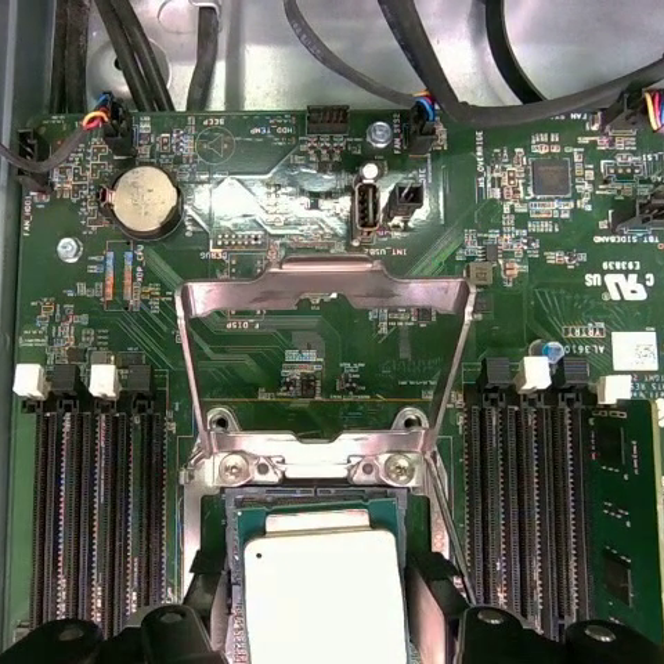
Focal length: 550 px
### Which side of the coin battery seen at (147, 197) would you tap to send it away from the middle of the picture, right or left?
right

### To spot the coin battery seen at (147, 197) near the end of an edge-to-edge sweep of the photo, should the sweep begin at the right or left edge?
right

